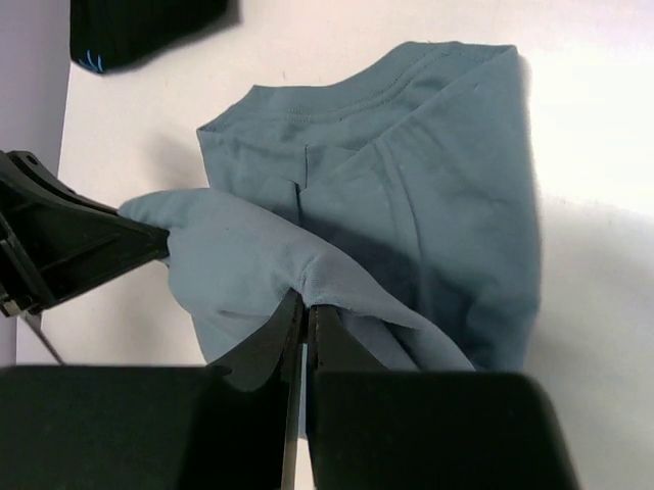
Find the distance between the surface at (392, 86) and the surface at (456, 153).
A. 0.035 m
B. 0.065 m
B.

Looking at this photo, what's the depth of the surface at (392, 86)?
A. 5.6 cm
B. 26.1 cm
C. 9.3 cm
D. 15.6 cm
B.

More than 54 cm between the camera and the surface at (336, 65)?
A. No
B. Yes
A.

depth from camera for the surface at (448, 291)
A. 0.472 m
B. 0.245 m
B.

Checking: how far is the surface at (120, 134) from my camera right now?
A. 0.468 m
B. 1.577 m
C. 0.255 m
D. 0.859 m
A.

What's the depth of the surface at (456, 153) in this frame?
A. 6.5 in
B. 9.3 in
B.

